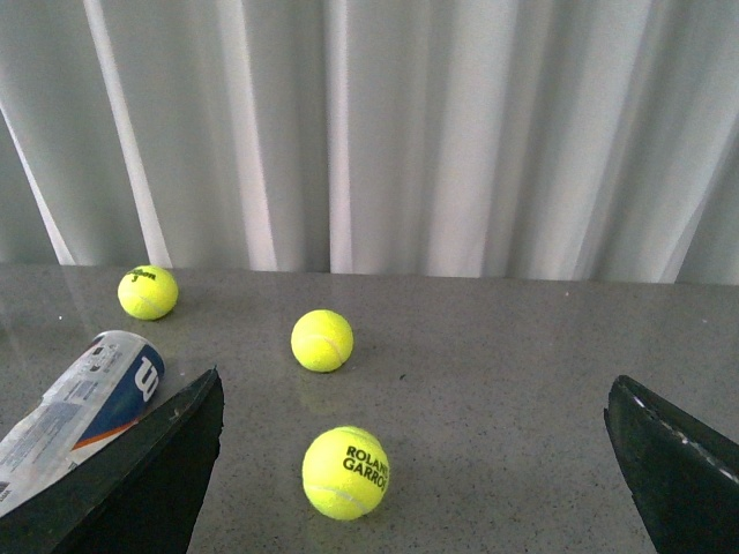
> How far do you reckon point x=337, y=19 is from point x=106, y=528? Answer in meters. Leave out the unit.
0.587
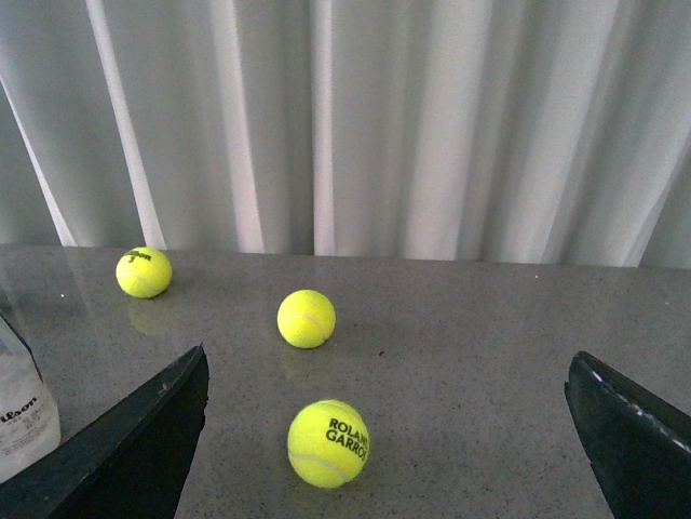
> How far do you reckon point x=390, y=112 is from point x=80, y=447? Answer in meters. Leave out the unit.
0.615
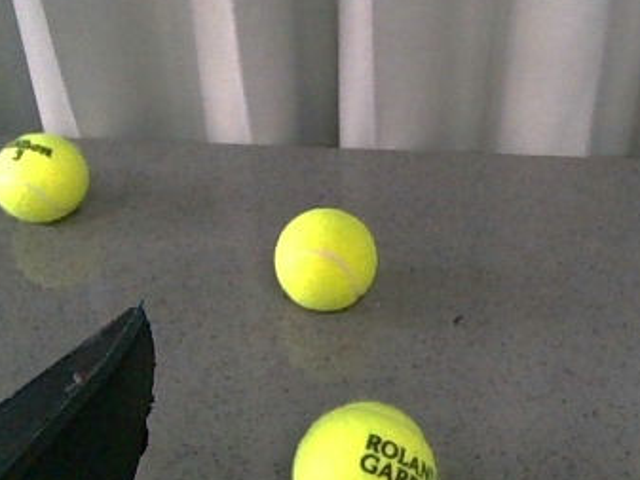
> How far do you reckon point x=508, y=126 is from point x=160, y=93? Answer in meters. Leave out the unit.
0.342
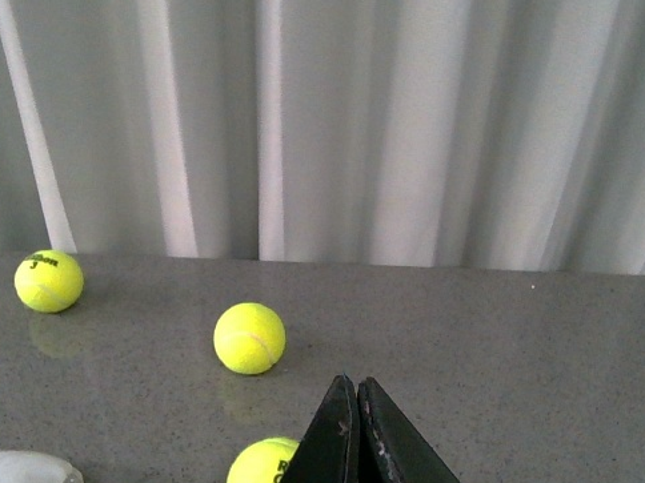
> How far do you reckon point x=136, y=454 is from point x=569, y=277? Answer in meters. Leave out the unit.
0.565
